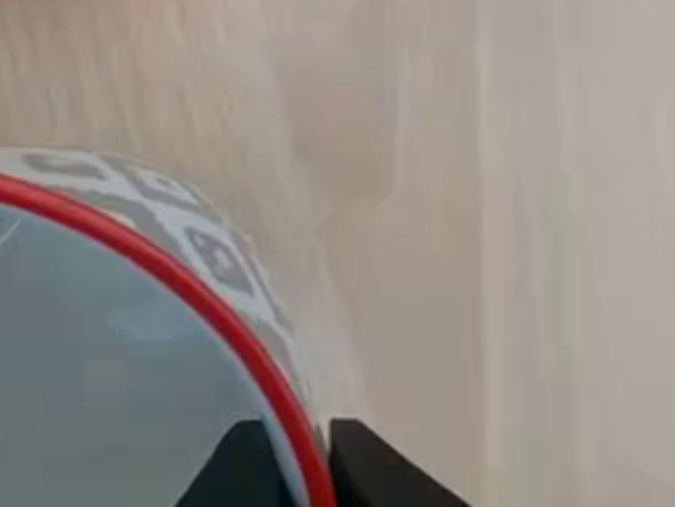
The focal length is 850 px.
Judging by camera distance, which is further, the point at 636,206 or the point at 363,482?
the point at 636,206

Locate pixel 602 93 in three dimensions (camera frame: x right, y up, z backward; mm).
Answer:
(56, 34, -196)

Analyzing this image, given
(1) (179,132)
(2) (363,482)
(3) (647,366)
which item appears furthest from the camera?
(3) (647,366)

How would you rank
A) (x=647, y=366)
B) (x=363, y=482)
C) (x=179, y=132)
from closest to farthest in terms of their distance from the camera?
1. (x=363, y=482)
2. (x=179, y=132)
3. (x=647, y=366)

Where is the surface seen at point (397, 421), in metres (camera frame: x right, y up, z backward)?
(0.013, -0.039, -0.195)

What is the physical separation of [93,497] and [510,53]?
0.128 metres

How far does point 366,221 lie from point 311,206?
0.041 ft

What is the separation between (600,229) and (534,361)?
32mm

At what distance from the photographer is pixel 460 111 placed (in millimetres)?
191

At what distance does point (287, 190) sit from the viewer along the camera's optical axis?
18.6cm

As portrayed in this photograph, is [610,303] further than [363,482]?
Yes

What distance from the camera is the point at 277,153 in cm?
18.5

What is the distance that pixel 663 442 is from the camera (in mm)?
208

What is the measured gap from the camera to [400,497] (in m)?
0.081

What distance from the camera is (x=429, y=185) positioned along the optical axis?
0.626ft

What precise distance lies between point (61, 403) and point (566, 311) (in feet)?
0.394

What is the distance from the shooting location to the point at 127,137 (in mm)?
179

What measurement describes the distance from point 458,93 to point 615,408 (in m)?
0.081

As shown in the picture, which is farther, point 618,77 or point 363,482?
point 618,77

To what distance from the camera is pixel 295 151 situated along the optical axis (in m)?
0.185

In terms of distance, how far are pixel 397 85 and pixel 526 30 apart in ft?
0.098

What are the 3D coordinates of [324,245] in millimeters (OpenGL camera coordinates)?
(-4, 1, -188)

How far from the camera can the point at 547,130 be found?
194 millimetres
